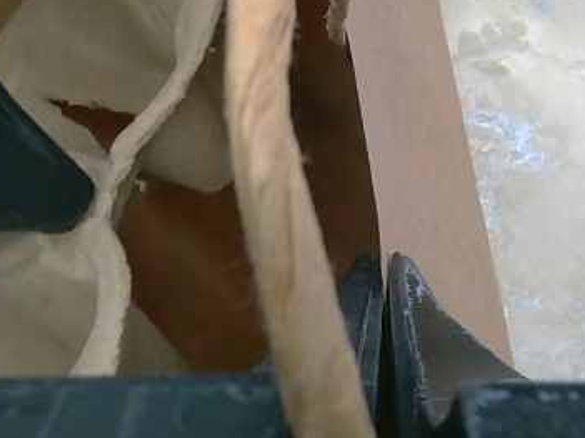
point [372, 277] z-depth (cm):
12
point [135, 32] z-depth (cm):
21
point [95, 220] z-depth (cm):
16
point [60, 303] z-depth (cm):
16
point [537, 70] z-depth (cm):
48
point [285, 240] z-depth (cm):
7
